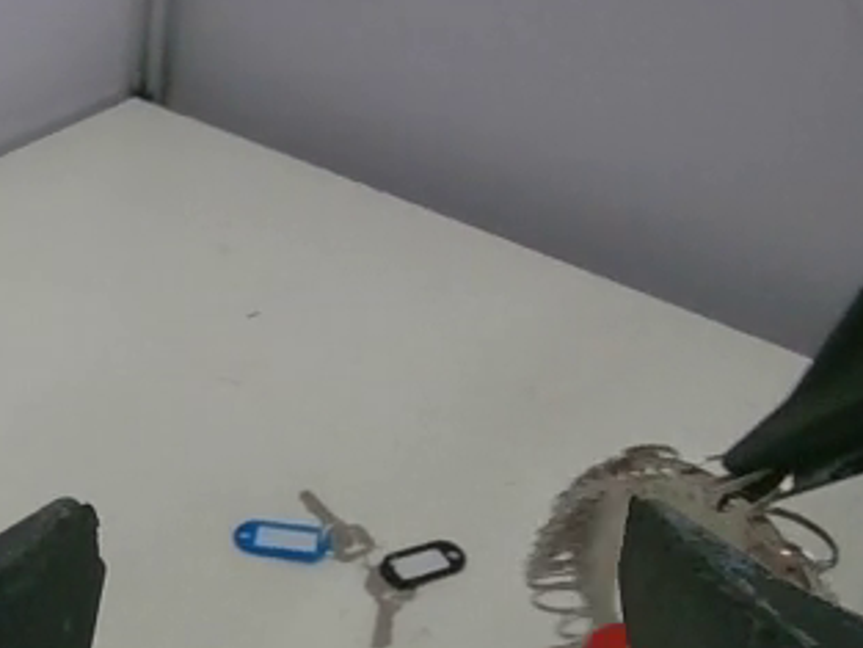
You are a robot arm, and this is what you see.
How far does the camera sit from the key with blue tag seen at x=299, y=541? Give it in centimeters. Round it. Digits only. 54
